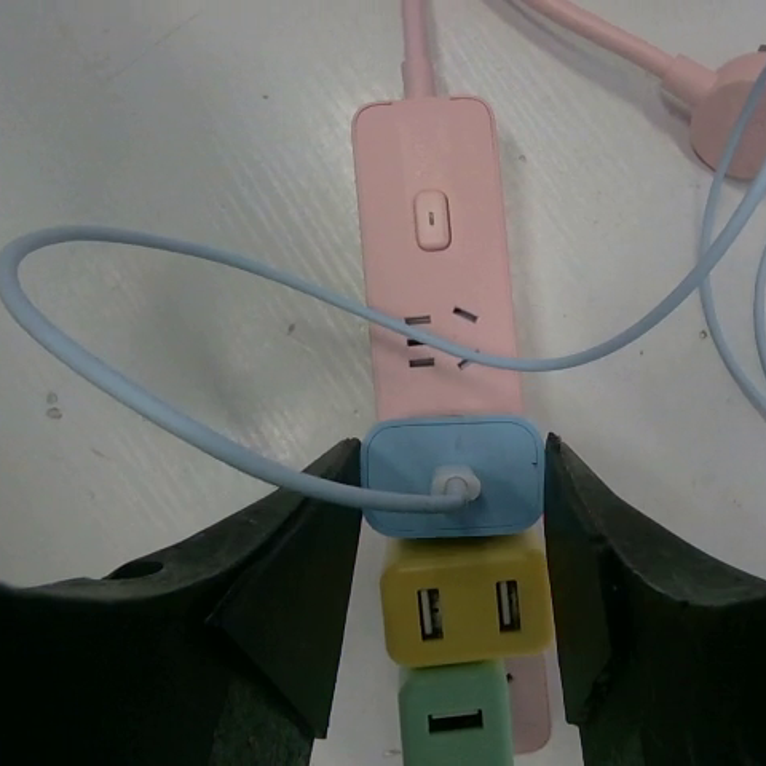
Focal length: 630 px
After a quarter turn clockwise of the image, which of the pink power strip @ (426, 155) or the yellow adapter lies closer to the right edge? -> the pink power strip
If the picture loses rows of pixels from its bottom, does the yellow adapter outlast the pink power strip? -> no
